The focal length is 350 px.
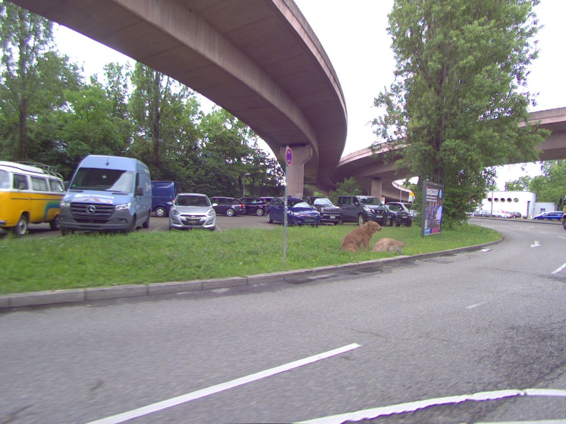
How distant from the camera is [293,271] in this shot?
330 inches

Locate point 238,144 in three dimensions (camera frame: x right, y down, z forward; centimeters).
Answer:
(-642, -933, 4974)

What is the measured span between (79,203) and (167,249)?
315 cm

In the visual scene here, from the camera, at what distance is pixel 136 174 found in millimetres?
11659

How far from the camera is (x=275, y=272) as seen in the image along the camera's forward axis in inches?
317

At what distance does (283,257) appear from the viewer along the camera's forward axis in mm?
9105

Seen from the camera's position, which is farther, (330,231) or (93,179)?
(330,231)

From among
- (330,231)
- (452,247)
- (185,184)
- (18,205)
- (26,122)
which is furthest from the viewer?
(185,184)

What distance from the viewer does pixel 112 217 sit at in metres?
9.63

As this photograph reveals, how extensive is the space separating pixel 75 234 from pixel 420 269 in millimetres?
9283

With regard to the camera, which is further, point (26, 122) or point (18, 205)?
point (26, 122)

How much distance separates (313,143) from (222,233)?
3670 cm

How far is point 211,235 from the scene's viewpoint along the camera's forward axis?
10.9 meters

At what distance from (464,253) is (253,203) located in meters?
18.7

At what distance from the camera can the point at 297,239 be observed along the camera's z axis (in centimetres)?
1180

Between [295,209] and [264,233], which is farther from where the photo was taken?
[295,209]

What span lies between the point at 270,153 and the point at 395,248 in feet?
157

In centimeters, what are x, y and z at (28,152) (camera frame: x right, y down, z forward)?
(-2073, -466, 2754)

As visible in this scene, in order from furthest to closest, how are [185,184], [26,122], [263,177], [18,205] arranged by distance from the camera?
[263,177] > [185,184] > [26,122] > [18,205]

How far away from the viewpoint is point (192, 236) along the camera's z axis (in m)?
9.79

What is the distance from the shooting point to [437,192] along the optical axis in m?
20.7

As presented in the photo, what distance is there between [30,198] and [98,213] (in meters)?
2.19

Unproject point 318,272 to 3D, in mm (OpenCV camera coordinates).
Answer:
(877, 1441, 8629)
